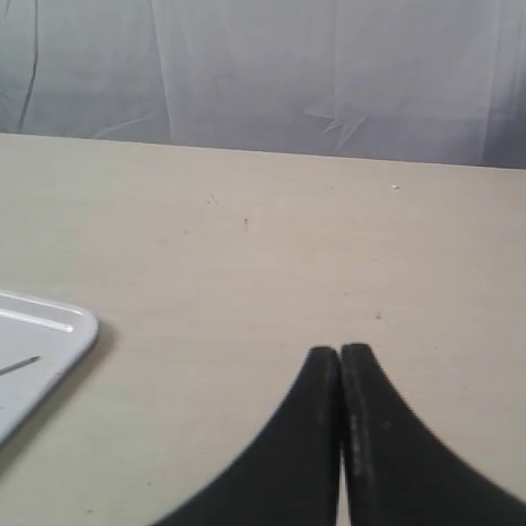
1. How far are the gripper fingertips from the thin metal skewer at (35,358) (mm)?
315 mm
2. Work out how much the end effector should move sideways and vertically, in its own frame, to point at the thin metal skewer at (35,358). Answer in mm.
left by 197 mm / down by 125 mm
